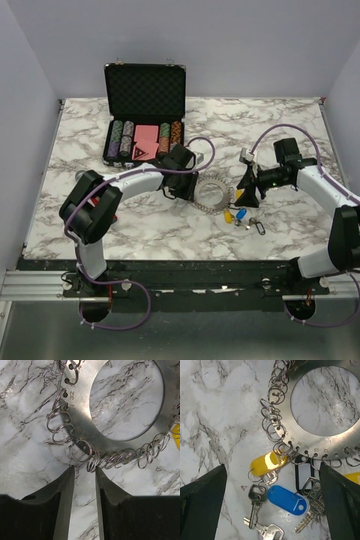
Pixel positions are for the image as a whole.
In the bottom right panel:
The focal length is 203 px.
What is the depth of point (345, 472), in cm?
22.5
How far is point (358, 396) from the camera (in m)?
0.232
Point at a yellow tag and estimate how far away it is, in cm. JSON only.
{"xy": [268, 461], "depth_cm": 24.6}
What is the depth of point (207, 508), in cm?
11.2
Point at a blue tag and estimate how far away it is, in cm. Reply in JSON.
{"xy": [287, 500], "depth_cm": 23.5}
